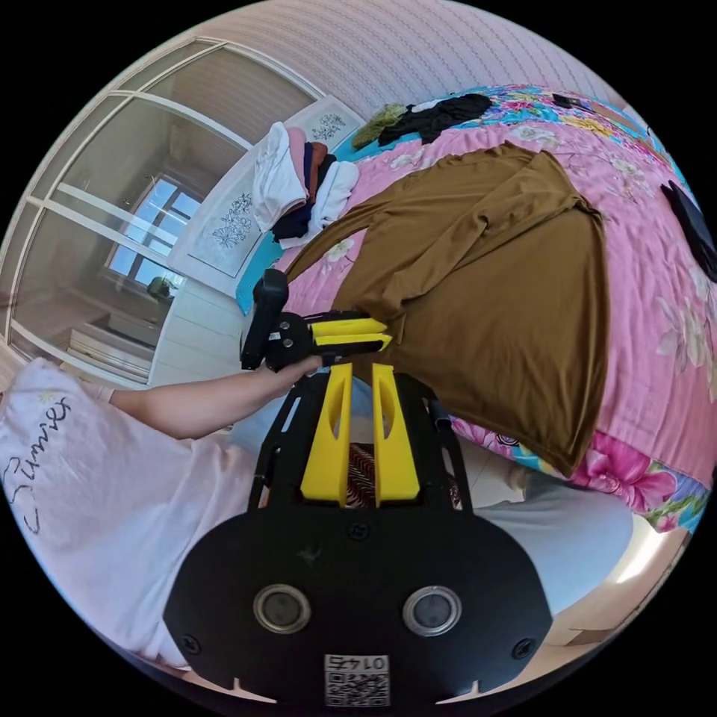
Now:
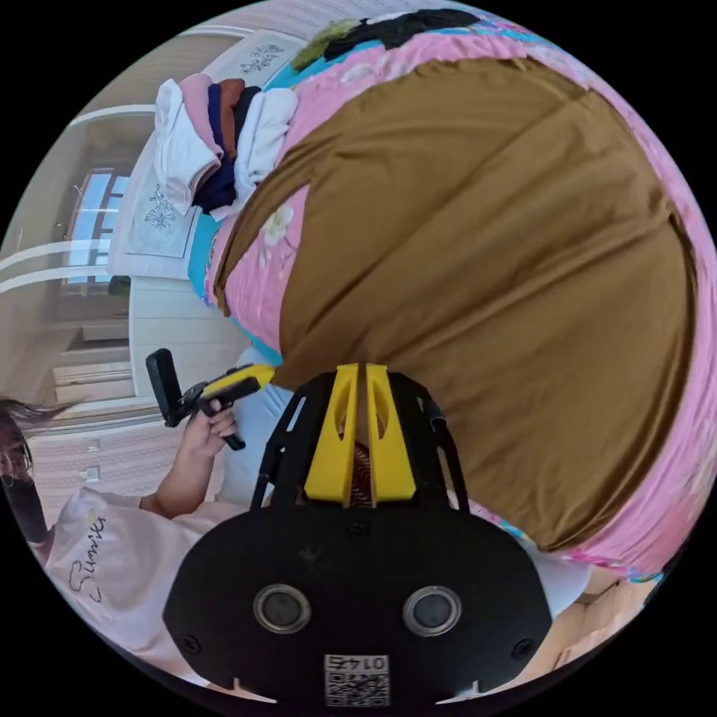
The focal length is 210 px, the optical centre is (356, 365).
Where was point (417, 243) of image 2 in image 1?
[428, 247]
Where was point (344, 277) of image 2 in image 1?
[387, 267]
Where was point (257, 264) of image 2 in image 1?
[318, 273]
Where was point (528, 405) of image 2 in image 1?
[490, 300]
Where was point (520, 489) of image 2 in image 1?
[506, 356]
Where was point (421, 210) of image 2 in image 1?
[431, 235]
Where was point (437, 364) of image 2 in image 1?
[438, 294]
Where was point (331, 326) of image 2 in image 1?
[376, 290]
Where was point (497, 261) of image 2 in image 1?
[465, 248]
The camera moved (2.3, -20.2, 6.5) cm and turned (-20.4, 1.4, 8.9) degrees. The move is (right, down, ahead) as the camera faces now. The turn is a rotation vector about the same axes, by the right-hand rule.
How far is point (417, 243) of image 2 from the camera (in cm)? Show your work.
Match in image 1: (428, 247)
Lens distortion: too large to triangulate
Estimated depth ≈ 15.2 cm
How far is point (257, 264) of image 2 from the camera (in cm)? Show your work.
Match in image 1: (318, 273)
Lens distortion: too large to triangulate
Estimated depth ≈ 34.0 cm
